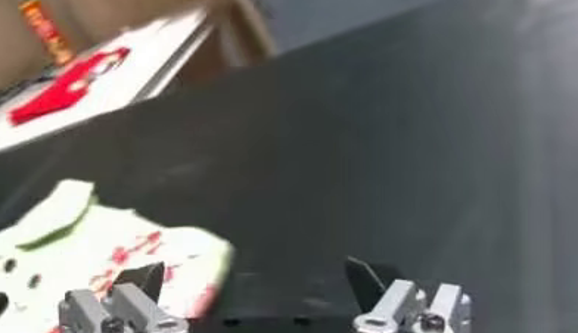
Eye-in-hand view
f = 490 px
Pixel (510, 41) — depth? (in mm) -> 486
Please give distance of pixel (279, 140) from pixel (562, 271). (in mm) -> 270
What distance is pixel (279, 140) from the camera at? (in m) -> 0.473
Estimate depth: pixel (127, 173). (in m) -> 0.519
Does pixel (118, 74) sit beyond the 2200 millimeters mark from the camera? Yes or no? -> No
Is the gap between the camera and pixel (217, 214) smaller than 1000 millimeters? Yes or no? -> Yes
